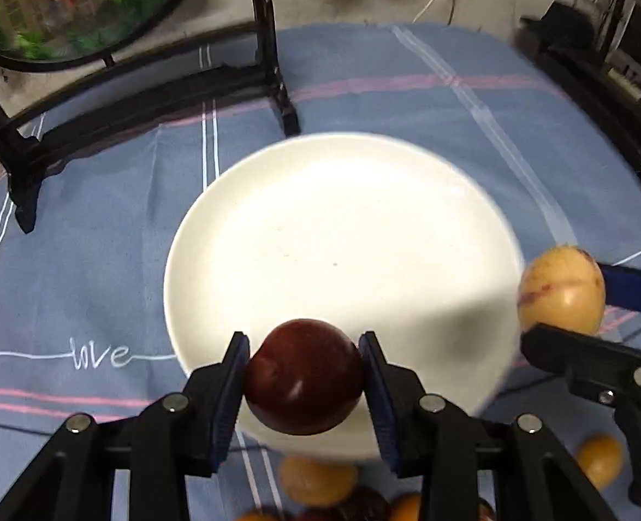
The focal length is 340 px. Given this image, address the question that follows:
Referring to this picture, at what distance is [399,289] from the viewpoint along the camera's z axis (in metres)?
0.239

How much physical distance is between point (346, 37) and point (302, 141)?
0.281m

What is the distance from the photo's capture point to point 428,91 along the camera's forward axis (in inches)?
13.87

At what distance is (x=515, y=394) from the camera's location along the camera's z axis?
198 mm

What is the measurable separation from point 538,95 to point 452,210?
0.975ft

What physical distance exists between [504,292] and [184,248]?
234 millimetres

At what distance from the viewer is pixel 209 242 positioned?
246 millimetres

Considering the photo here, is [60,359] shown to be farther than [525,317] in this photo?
Yes

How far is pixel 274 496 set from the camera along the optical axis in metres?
0.175

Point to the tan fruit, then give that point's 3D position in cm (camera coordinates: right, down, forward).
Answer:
(562, 289), at (8.1, 1.0, 9.0)

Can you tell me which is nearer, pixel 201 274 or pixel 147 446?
pixel 147 446

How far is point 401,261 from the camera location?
9.81 inches

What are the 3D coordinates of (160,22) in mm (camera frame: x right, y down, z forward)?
(-154, -234, 240)

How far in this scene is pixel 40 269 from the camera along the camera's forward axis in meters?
0.251

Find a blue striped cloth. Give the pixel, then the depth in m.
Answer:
(84, 262), 0.254 m

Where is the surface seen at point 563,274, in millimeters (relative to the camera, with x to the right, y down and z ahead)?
(82, 5, 91)

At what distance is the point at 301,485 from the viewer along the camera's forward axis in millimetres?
156

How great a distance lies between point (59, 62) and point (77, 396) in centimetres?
32.1

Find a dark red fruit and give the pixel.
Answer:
(303, 377)

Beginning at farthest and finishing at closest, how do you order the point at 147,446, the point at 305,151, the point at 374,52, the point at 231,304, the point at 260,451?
1. the point at 374,52
2. the point at 305,151
3. the point at 231,304
4. the point at 260,451
5. the point at 147,446

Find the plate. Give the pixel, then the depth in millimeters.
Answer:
(340, 213), 272 millimeters
